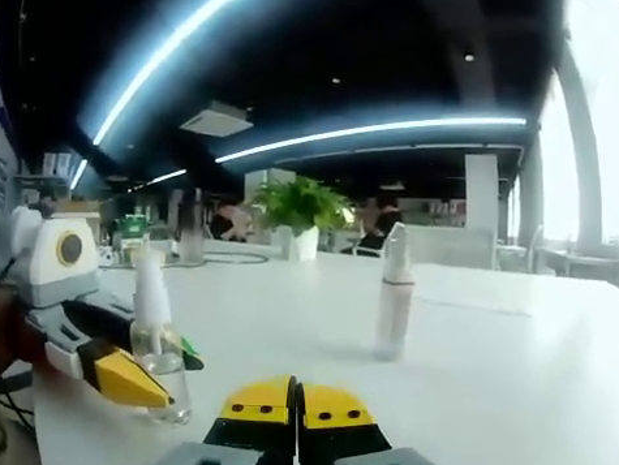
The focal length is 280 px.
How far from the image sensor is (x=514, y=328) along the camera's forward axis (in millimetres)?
312

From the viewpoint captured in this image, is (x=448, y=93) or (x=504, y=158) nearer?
(x=448, y=93)

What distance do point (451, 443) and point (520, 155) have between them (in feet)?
19.53

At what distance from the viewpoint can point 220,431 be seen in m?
0.06

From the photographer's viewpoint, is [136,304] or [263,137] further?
[263,137]

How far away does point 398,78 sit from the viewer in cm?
276.8

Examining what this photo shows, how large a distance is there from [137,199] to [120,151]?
3.644 ft

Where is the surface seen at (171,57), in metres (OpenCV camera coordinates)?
(-1.513, -1.971, 2.354)

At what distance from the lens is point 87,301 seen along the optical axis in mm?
173

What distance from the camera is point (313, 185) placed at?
3.210ft

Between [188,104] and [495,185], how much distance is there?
5638 mm

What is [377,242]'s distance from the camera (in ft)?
9.36

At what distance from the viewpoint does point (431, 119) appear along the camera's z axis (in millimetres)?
3480

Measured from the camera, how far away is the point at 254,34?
217.9 centimetres

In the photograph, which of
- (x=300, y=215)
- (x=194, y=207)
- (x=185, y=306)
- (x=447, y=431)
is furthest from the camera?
(x=300, y=215)

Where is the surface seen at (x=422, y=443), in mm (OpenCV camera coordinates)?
(73, 133, 128)

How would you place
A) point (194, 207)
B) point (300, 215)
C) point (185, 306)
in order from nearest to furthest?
point (185, 306) < point (194, 207) < point (300, 215)

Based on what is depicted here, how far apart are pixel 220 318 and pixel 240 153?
16.682 feet

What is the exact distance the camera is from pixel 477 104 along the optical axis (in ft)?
9.65

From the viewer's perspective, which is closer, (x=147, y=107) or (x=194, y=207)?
(x=194, y=207)

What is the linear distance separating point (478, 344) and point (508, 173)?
6141 mm

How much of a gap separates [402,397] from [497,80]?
3563 millimetres

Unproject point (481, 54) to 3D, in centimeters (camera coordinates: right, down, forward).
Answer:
(175.2, -186.0, 199.0)
